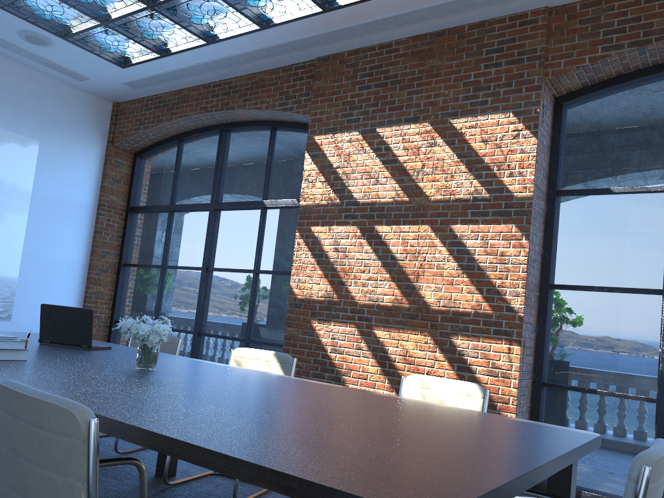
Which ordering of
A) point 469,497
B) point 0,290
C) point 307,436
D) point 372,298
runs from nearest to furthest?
1. point 469,497
2. point 307,436
3. point 372,298
4. point 0,290

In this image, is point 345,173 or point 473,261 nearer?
point 473,261

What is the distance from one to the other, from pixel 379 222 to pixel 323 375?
1568 mm

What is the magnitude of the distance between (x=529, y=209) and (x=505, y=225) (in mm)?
228

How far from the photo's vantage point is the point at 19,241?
24.1 feet

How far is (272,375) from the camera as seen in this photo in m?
3.61

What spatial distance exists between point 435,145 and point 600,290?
188cm

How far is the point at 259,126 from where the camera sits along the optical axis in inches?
281

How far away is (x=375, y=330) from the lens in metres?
5.33

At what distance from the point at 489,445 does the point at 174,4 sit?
512 centimetres

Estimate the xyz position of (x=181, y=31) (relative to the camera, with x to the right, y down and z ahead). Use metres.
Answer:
(-1.56, -2.51, 5.99)

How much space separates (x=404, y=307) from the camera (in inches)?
204

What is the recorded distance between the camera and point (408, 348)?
511cm

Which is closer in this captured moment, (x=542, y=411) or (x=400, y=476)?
(x=400, y=476)

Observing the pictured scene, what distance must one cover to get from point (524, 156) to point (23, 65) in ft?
20.7

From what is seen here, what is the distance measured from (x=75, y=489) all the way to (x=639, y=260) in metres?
4.50

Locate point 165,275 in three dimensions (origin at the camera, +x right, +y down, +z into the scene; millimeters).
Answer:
(-2285, 46, 7895)

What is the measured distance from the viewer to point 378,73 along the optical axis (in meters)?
5.71

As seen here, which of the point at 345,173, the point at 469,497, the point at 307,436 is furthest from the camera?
the point at 345,173

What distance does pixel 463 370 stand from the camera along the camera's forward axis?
4795 millimetres

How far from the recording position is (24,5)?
5808 mm

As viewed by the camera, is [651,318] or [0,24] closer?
[651,318]

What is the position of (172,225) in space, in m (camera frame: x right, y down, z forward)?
(-2.21, -0.64, 7.95)
